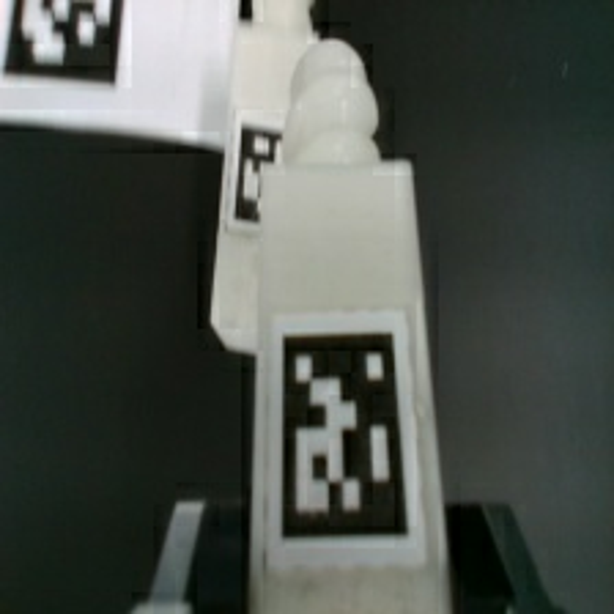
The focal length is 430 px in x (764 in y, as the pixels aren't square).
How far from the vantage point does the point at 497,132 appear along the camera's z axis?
0.598 ft

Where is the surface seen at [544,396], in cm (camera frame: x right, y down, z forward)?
(9.0, 2.0, 16.8)

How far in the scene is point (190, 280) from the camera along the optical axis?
0.559 ft

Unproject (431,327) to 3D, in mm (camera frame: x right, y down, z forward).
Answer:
(47, 6, 170)

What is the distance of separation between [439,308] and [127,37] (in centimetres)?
14.4

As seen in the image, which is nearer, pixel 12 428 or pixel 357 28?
pixel 12 428

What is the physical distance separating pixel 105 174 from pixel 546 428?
18.2 centimetres

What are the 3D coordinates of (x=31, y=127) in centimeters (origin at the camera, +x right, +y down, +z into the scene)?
(-11.4, -4.0, 17.7)

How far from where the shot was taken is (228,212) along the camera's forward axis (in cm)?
14.4

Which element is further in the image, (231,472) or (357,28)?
(357,28)

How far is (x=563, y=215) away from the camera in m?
0.18

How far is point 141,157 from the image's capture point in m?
0.18

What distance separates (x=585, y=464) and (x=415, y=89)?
0.349 ft

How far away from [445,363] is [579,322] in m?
0.06

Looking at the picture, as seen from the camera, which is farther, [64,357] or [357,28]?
[357,28]

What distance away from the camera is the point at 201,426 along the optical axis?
16.3 centimetres

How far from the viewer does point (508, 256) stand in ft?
0.57

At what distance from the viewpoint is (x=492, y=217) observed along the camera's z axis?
0.18 m

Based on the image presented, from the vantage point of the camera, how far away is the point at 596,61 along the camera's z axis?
188mm

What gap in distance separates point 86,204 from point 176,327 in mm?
47

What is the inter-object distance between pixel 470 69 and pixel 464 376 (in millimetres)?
75
